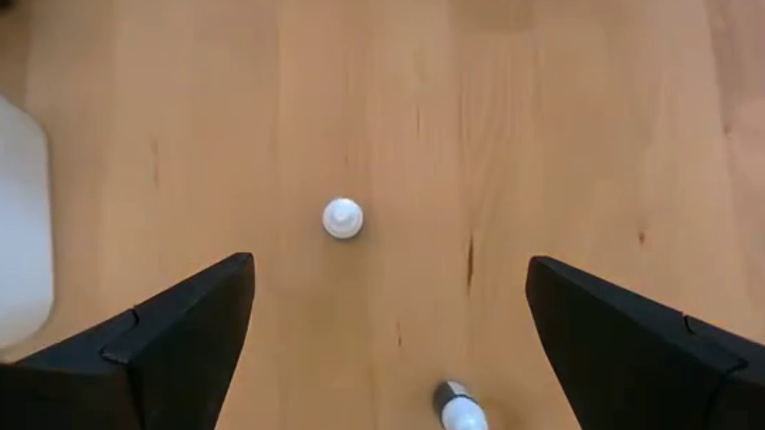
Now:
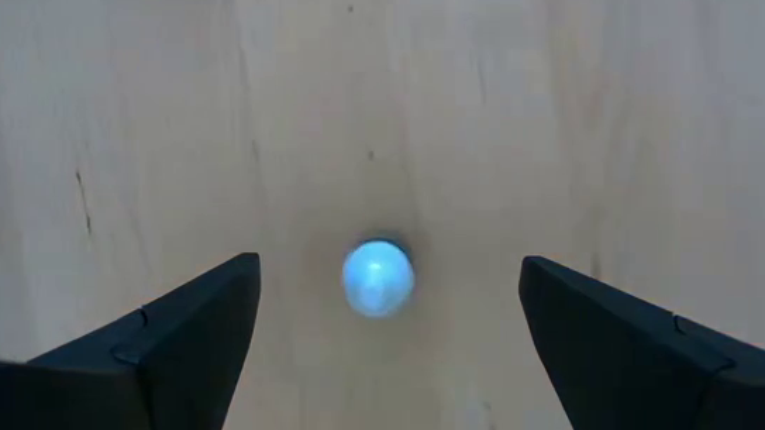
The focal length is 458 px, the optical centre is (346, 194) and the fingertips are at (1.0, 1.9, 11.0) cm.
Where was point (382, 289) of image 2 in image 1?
[347, 215]
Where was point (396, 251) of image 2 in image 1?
[356, 202]
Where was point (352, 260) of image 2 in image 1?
[332, 202]
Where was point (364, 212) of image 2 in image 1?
[337, 189]
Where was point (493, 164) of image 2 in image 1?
[418, 172]
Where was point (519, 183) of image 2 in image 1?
[432, 185]
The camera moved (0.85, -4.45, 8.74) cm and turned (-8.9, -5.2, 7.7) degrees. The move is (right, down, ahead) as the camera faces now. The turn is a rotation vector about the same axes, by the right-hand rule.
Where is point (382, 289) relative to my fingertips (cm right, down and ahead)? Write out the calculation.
In image 1: (347, 215)
Lens distortion: small
Corrected for the turn = (347, 215) rotated by (8.9, 5.2, -7.7) degrees = (387, 141)
Disparity in y = 141 - 289 = -148 px
Pixels from centre = 141 - 194 = -53 px
Depth = (focal length × move down - pixels from centre × move ahead) / disparity = (458 × (-4.45) - (-53) × 8.74) / (-148) = (-2038.1 - (-463.22)) / (-148) = -1574.88 / (-148) = 10.6 cm
Right of the camera = (x - centre x) × depth / focal length = (382 - 346) × 10.6 / 458 = 0.8 cm
Down from the camera = (y - centre y) × depth / focal length = (289 - 194) × 10.6 / 458 = 2.2 cm
From the fingertips = (right, down, depth) - fingertips = (0.8, 2.2, 10.6) - (1.0, 1.9, 11.0) = (-0.2, 0.3, -0.4) cm
If I closed now, would that point be between the fingertips? yes
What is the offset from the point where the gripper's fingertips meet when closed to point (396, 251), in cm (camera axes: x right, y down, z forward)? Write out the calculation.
In image 1: (356, 202)
Lens distortion: small
Corrected for the turn = (356, 202) rotated by (8.9, 5.2, -7.7) degrees = (394, 126)
Disparity in y = 126 - 251 = -125 px
Pixels from centre = 126 - 194 = -68 px
Depth = (focal length × move down - pixels from centre × move ahead) / disparity = (458 × (-4.45) - (-68) × 8.74) / (-125) = (-2038.1 - (-594.32)) / (-125) = -1443.78 / (-125) = 11.6 cm
Right of the camera = (x - centre x) × depth / focal length = (396 - 346) × 11.6 / 458 = 1.3 cm
Down from the camera = (y - centre y) × depth / focal length = (251 - 194) × 11.6 / 458 = 1.4 cm
From the fingertips = (right, down, depth) - fingertips = (1.3, 1.4, 11.6) - (1.0, 1.9, 11.0) = (0.3, -0.5, 0.6) cm
If I closed now, would that point be between the fingertips? maybe
